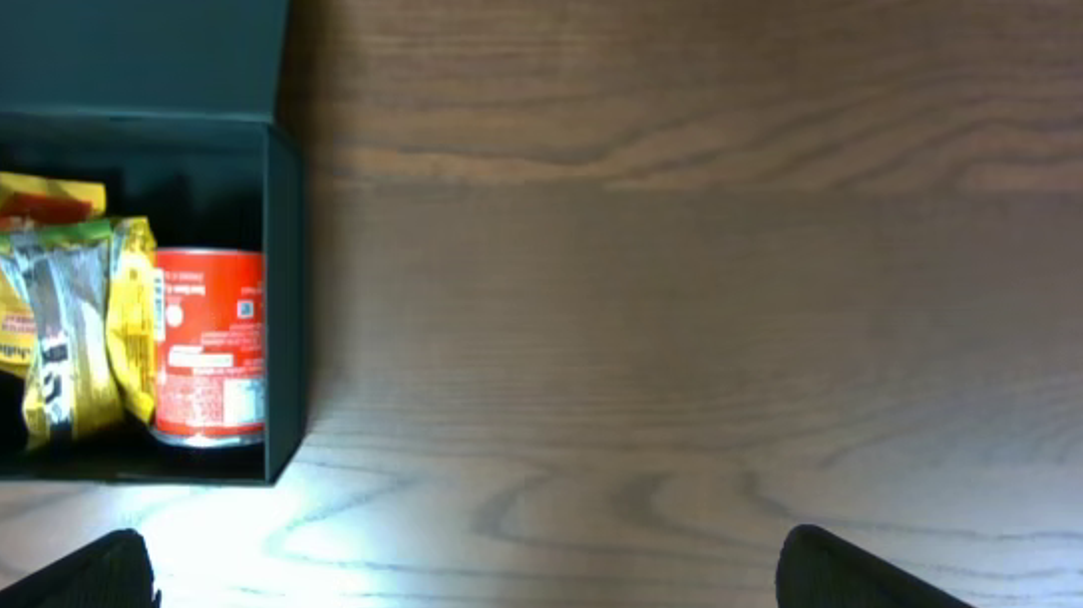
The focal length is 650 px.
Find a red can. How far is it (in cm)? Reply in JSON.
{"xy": [210, 282], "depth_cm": 33.1}
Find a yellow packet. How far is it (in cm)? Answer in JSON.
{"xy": [130, 305], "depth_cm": 35.1}
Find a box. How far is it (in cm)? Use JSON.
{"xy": [98, 82], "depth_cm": 29.9}
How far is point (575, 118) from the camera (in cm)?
39.0
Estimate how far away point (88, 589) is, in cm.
8.0
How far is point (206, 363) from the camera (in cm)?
33.2
